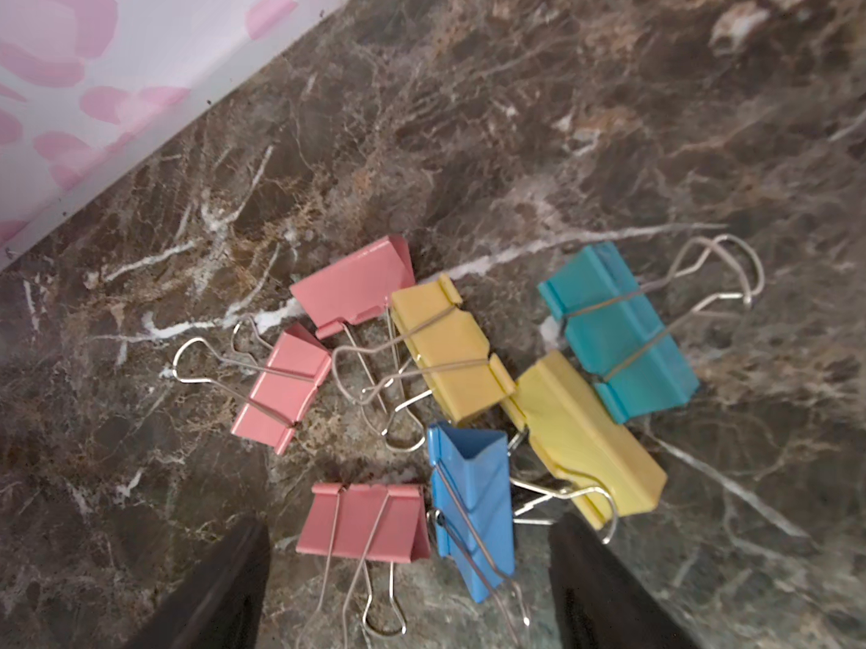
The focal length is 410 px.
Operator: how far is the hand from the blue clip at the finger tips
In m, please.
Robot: 0.045 m
